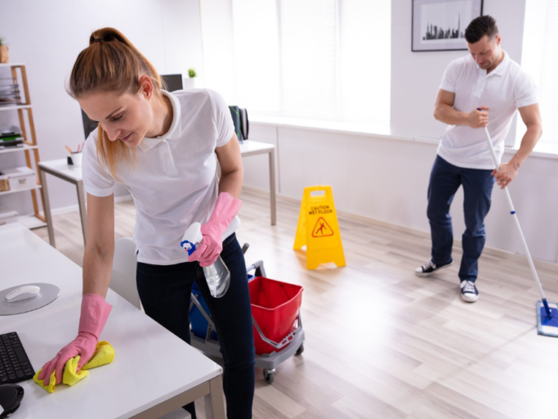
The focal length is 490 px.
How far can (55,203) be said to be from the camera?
5.02 m

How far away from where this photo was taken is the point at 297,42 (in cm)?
516

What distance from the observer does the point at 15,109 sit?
458 centimetres

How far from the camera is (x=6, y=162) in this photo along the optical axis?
15.4 feet

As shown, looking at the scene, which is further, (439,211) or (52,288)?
(439,211)

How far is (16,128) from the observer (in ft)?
14.7

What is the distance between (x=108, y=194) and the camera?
1.32 m

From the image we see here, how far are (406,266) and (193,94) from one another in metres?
2.44

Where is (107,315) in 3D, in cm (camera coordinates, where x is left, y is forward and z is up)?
(46, 133, -28)

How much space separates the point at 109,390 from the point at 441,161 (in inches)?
96.1

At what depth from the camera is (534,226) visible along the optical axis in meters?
3.27

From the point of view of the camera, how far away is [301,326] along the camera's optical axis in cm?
248

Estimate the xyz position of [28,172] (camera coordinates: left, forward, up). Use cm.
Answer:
(227, 448, 34)

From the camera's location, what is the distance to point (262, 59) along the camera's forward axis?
5.60 meters

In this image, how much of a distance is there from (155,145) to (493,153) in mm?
2000

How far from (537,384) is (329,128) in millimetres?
2879

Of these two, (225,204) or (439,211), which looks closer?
(225,204)

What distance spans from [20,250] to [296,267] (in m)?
1.93

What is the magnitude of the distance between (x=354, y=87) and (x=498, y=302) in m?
2.53

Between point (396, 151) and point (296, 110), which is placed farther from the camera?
point (296, 110)

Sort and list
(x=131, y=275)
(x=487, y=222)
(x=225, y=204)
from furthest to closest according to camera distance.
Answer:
(x=487, y=222) → (x=131, y=275) → (x=225, y=204)

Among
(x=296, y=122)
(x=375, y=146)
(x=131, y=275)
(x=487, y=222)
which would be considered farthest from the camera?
(x=296, y=122)

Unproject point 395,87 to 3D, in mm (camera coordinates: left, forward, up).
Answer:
(-917, 3899, 959)
